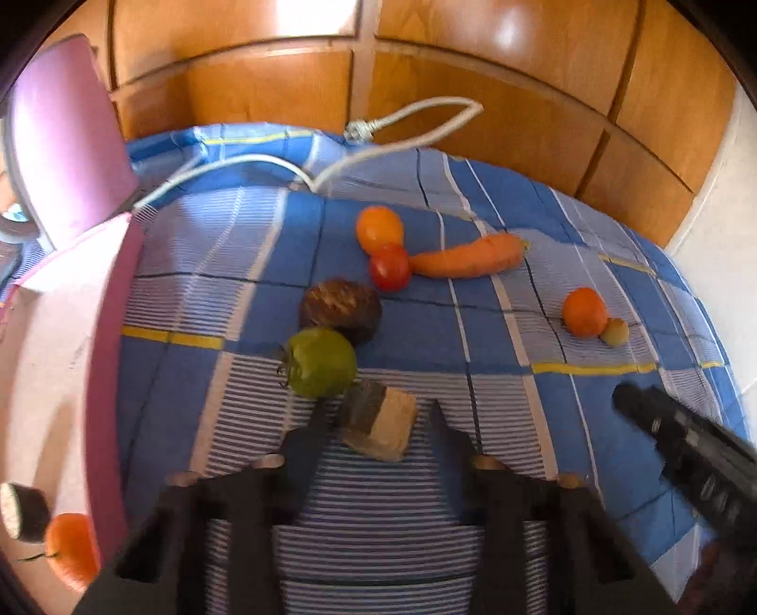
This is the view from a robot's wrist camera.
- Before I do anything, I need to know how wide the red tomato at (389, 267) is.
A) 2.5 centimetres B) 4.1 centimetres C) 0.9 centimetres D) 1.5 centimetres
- A) 2.5 centimetres
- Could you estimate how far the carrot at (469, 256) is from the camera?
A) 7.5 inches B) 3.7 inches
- A) 7.5 inches
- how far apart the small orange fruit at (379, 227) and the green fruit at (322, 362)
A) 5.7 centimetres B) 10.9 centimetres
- B) 10.9 centimetres
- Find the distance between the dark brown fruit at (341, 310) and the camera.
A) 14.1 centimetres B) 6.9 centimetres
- A) 14.1 centimetres
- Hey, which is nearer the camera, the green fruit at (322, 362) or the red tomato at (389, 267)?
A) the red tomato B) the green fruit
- B) the green fruit
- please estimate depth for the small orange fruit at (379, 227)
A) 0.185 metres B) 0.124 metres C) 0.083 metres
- A) 0.185 metres
